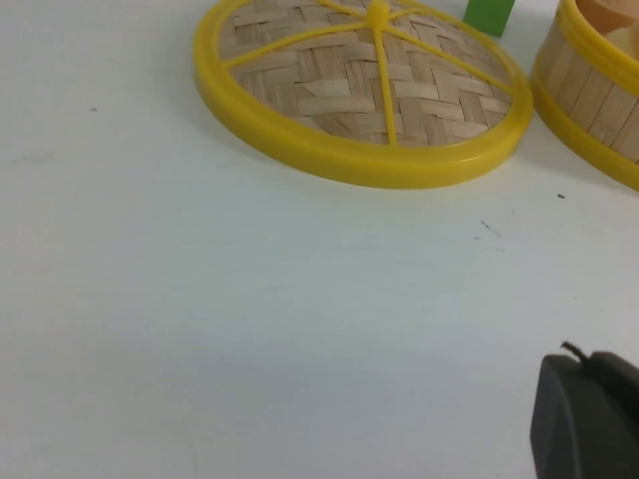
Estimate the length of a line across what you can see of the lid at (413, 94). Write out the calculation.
True size ~ 21.8 cm
Opposite edges: (202, 94), (530, 94)
Size in pixels = 530 - 202 = 328 px
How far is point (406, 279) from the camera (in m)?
0.285
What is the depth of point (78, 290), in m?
0.247
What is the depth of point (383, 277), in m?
0.283
